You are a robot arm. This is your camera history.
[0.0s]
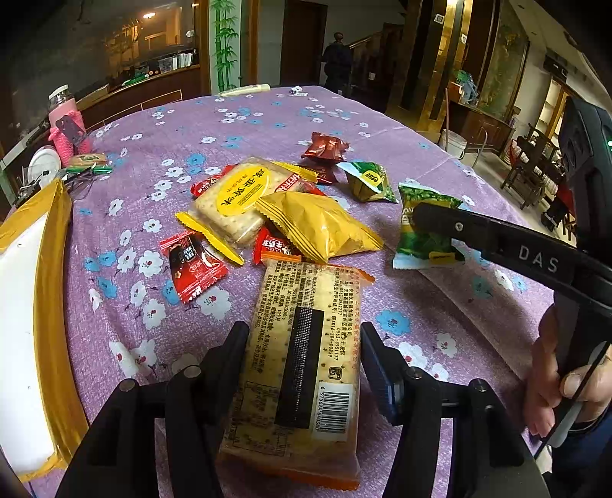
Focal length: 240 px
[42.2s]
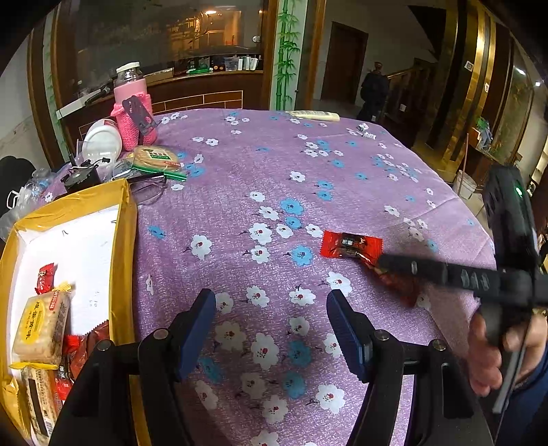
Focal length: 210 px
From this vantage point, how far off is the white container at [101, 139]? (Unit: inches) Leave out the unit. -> 9.9
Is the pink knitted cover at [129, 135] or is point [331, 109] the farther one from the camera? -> point [331, 109]
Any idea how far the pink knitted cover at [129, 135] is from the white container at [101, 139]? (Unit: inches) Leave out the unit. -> 2.6
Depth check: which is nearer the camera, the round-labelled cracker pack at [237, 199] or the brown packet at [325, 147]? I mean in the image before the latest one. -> round-labelled cracker pack
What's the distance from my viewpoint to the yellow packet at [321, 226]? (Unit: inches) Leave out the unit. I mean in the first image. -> 5.6
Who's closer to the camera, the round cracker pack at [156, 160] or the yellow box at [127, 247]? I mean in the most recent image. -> yellow box
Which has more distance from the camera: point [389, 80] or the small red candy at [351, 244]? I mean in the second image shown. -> point [389, 80]
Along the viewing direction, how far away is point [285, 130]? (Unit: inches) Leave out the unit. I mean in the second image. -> 16.0
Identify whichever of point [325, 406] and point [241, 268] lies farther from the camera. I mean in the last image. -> point [241, 268]
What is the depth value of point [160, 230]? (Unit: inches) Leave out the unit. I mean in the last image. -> 8.1
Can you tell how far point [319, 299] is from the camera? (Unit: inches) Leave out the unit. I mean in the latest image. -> 6.9
